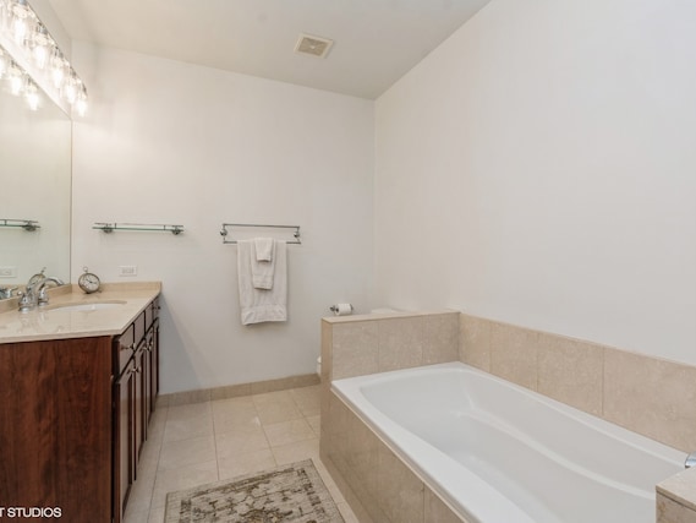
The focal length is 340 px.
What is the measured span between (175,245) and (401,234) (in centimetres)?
170

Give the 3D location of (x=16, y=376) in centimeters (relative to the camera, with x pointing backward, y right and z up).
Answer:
(-110, -107, -37)

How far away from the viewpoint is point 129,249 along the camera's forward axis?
2365 mm

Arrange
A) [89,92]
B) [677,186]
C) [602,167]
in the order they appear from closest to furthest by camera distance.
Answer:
[677,186] < [602,167] < [89,92]

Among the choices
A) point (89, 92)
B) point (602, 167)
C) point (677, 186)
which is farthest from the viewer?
point (89, 92)

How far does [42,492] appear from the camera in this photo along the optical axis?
1119 millimetres

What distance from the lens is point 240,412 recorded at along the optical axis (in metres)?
2.40

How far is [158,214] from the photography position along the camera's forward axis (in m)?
2.43

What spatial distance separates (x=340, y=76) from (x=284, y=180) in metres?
0.93

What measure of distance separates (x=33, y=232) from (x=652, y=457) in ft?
9.36

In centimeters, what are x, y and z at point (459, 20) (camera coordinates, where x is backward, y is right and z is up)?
(-198, 66, 143)

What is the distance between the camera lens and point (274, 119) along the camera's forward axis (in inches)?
108

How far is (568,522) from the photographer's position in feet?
3.80

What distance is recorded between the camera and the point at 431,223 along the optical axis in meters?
2.31

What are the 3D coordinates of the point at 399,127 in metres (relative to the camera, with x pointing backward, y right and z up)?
(-2.71, 0.42, 1.08)

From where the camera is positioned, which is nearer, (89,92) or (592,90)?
(592,90)

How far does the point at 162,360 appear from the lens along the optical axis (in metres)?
2.45

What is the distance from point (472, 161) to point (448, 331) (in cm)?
101

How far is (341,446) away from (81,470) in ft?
3.24

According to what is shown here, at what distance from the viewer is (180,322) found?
250 centimetres

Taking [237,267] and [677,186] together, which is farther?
[237,267]

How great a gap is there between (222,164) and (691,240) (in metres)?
2.66

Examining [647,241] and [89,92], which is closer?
[647,241]
